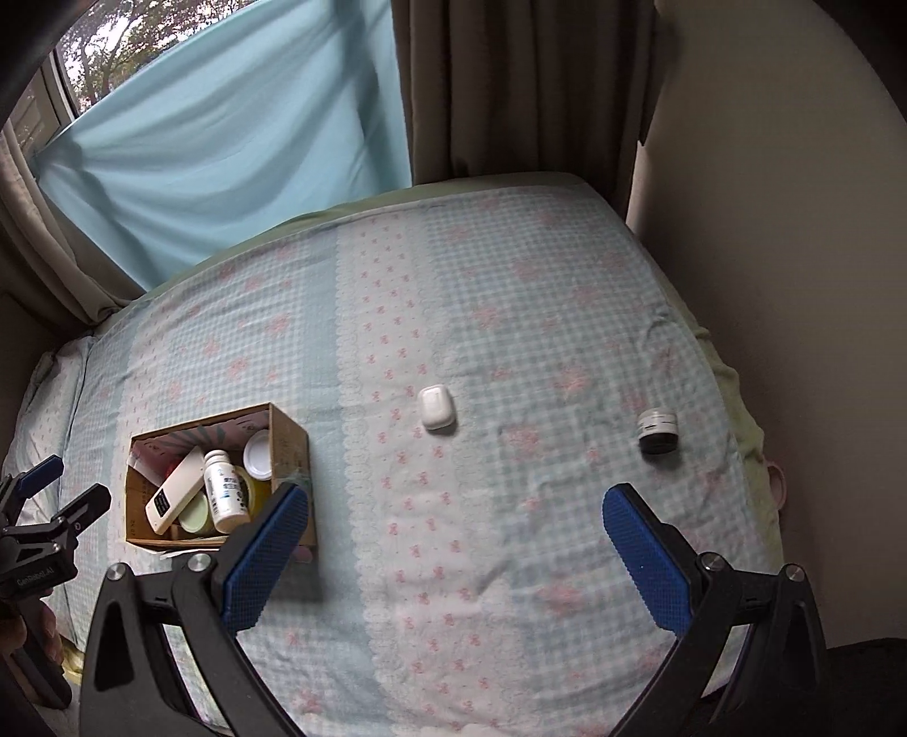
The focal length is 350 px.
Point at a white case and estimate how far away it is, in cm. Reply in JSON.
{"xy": [437, 414], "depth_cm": 44.1}
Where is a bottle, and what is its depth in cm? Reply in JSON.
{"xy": [224, 490], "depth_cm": 33.7}
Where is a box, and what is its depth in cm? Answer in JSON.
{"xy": [292, 448], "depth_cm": 38.9}
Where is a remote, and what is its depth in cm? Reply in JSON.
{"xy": [173, 499], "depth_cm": 36.1}
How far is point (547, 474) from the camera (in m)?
0.42
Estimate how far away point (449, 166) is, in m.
0.67
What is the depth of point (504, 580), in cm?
35.8
